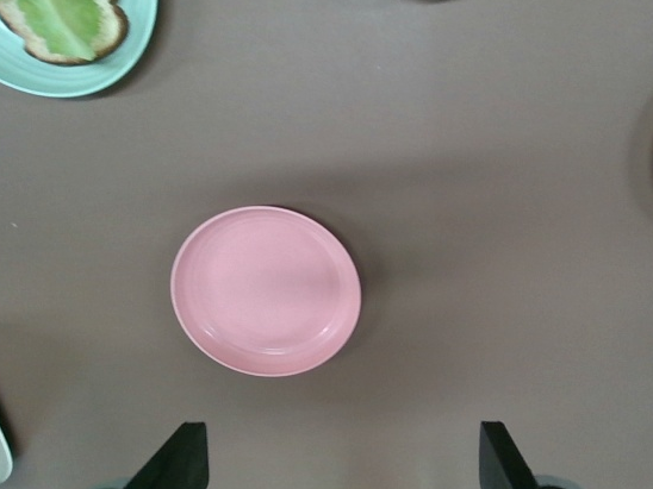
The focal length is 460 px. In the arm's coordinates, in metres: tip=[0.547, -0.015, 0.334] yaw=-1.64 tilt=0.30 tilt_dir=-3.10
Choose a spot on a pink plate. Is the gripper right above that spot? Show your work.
Pink plate: pixel (266, 284)
Spot straight below the gripper: (352, 196)
Error right in the picture ≈ -0.098 m
Error up in the picture ≈ -0.095 m
Picture right, in the arm's axes = (cos(yaw), sin(yaw)) = (cos(-1.64), sin(-1.64)) = (-0.069, -0.998)
Picture up, in the arm's axes = (-sin(yaw), cos(yaw)) = (0.998, -0.069)
Move = error right × picture right + error up × picture up = -0.098 × (-0.069, -0.998) + (-0.095) × (0.998, -0.069) = (-0.088, 0.104) m
Target = tip + move = (0.547, -0.015) + (-0.088, 0.104) = (0.459, 0.089) m
Distance to move = √((-0.088)² + 0.104²) = 0.136 m
Lined up (within 0.02 m)? 0.136 ≥ 0.02, so no
